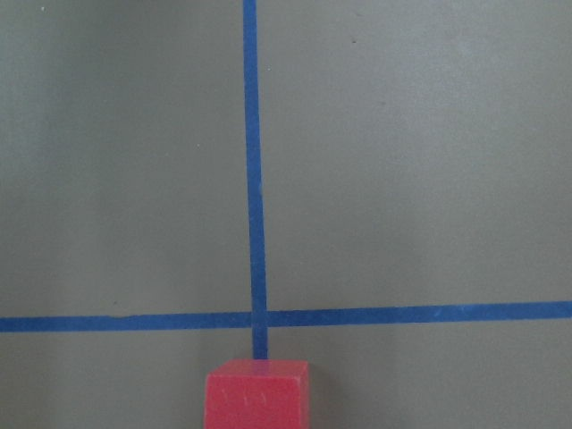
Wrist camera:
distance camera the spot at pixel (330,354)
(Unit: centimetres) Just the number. 25
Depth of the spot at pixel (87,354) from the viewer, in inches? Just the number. 11
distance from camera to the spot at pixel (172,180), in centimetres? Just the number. 29
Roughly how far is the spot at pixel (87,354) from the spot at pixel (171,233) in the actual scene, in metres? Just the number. 0.10
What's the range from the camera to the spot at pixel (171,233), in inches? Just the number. 11
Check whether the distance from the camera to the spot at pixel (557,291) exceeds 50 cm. No
